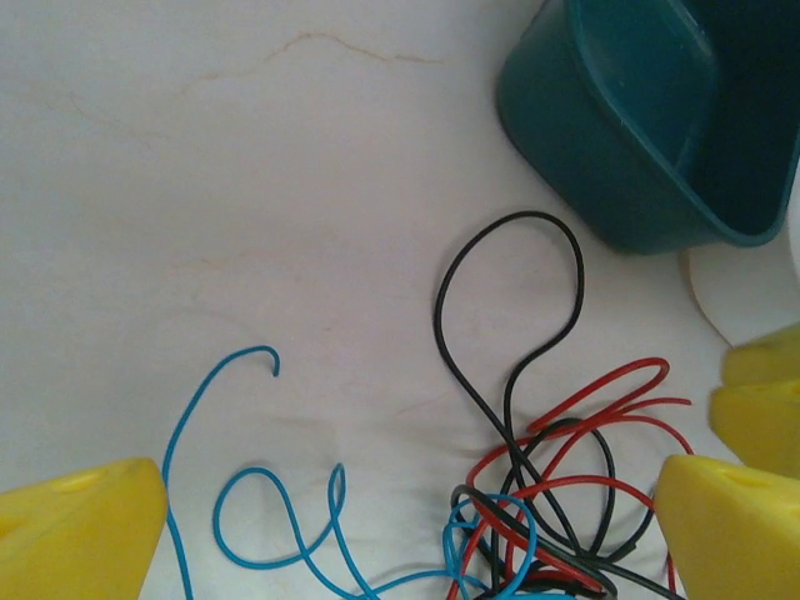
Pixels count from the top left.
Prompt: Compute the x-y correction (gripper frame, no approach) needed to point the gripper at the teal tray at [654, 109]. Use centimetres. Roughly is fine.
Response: 16 centimetres right, 5 centimetres up.

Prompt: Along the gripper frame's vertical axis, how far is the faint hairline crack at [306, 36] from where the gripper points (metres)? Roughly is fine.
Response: 0.08 metres up.

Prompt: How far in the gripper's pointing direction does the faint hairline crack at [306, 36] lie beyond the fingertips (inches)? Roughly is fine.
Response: ~7 inches.

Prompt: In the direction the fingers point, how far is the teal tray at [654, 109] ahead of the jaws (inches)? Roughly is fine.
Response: ~11 inches.

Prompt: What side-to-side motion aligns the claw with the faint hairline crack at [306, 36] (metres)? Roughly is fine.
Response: 0.04 metres left.

